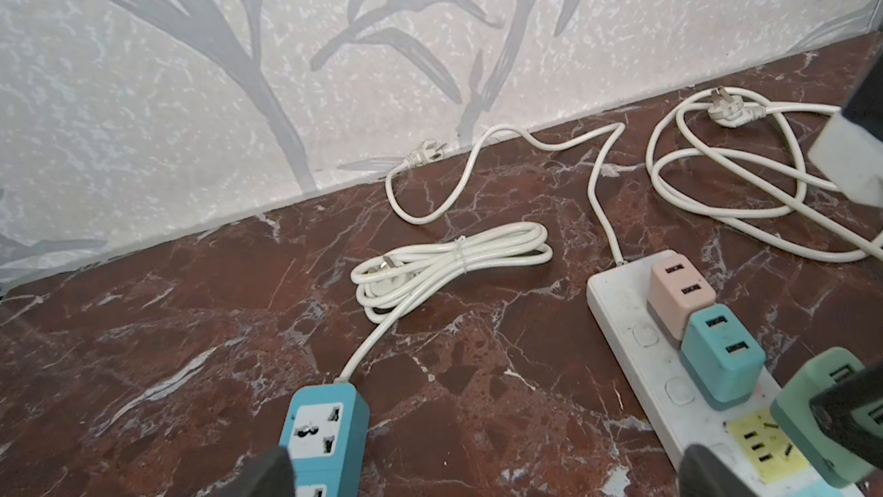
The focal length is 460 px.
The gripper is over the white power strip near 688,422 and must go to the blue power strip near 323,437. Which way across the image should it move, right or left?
left
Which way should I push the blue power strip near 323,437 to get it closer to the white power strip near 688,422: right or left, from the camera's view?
right
